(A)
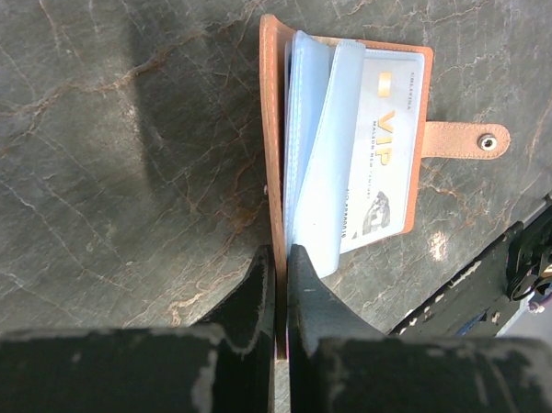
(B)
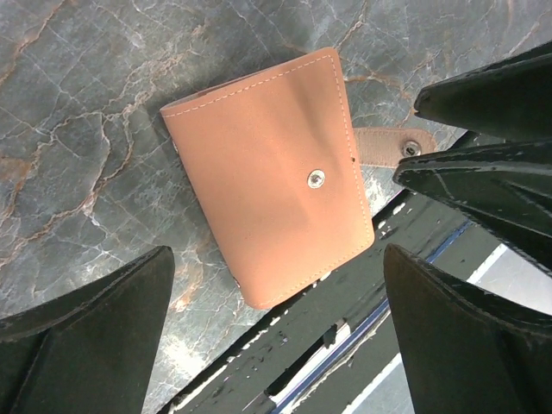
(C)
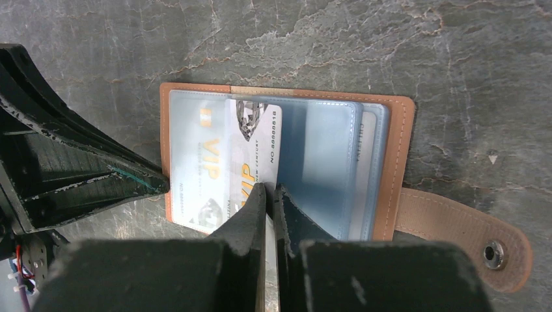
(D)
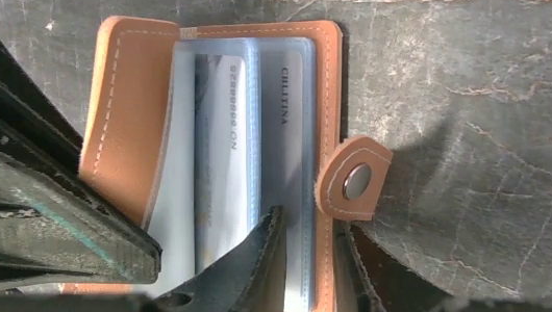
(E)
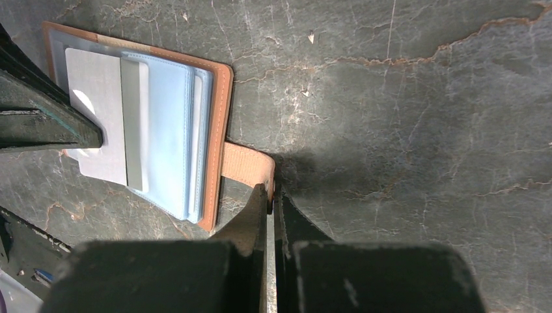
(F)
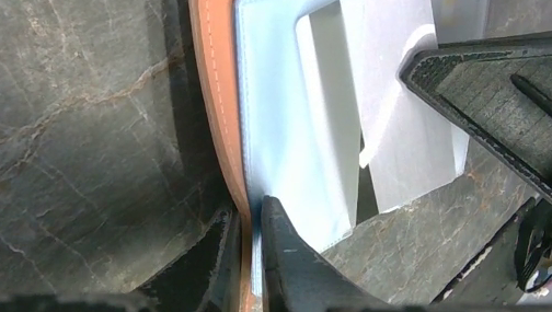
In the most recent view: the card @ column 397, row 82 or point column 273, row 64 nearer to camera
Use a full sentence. Out of the card @ column 397, row 82 and point column 273, row 64, closest to the camera is point column 273, row 64.
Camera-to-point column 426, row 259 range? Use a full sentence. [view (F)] The camera is separated from point column 426, row 259 by 11 inches.
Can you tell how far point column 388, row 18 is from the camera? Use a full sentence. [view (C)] Point column 388, row 18 appears at a camera distance of 5 inches.
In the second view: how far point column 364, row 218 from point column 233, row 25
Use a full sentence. The vector from point column 364, row 218 to point column 233, row 25 has a length of 4 inches.
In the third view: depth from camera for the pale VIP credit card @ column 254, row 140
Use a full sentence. The pale VIP credit card @ column 254, row 140 has a depth from the camera of 6 inches.
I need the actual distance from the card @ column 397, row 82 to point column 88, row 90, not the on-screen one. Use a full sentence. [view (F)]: The segment joining the card @ column 397, row 82 and point column 88, row 90 has a length of 4 inches.
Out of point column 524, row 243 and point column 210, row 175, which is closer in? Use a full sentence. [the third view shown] Measured from the camera, the closer of point column 524, row 243 and point column 210, row 175 is point column 524, row 243.
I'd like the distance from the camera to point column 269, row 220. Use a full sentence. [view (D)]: Point column 269, row 220 appears at a camera distance of 5 inches.
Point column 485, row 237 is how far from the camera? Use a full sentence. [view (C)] Looking through the camera, point column 485, row 237 is about 5 inches away.
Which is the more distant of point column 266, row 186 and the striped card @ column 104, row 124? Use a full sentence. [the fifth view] Of point column 266, row 186 and the striped card @ column 104, row 124, the camera is farther from the striped card @ column 104, row 124.
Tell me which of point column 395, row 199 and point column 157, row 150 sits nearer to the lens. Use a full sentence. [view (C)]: Of point column 395, row 199 and point column 157, row 150, the camera is closer to point column 395, row 199.
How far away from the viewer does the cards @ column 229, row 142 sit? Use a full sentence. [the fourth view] The cards @ column 229, row 142 lie at roughly 6 inches from the camera.
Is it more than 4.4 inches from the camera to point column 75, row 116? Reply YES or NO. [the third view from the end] YES
